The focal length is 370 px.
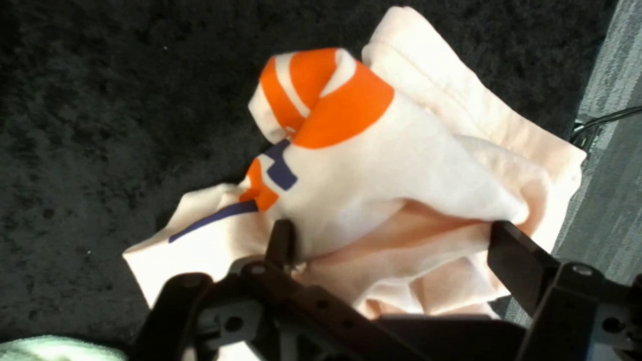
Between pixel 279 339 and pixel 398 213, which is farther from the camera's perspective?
pixel 398 213

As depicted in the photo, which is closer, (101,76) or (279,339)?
(279,339)

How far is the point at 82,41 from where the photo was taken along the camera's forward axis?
0.548 ft

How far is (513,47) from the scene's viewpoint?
184mm

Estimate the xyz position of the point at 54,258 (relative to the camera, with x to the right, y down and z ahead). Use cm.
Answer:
(-14.8, 4.2, 20.3)

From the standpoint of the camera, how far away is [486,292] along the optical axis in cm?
15.9

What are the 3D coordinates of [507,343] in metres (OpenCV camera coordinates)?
(0.044, 0.038, 0.087)

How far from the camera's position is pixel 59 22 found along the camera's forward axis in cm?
16.4

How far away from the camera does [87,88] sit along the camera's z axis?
6.85 inches

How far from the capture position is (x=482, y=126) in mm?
186

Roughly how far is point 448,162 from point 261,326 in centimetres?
8.9

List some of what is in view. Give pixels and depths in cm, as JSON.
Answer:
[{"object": "crumpled peach cloth", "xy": [411, 160], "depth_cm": 13.8}]

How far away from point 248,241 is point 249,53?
0.089 meters

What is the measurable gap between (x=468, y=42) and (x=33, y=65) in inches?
8.08

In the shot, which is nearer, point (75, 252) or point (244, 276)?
point (244, 276)

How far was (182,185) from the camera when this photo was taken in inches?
7.66

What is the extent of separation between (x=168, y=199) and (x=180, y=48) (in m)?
0.078

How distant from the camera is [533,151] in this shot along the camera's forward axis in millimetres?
188
